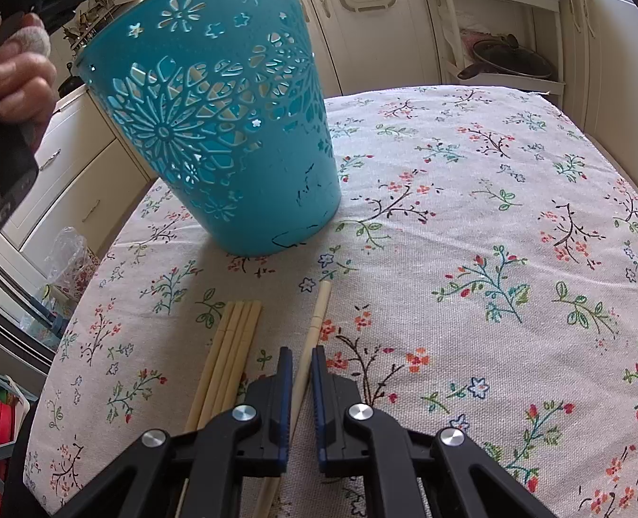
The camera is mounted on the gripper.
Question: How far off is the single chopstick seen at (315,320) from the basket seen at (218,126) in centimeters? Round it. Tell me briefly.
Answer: 10 centimeters or so.

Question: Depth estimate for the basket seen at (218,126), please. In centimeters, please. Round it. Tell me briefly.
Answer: 11 centimeters.

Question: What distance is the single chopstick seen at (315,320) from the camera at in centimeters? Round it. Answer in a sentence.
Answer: Its depth is about 14 centimeters.

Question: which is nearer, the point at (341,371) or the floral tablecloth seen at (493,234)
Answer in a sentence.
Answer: The point at (341,371) sits closer.

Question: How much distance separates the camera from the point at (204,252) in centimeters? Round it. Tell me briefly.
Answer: 20 centimeters.

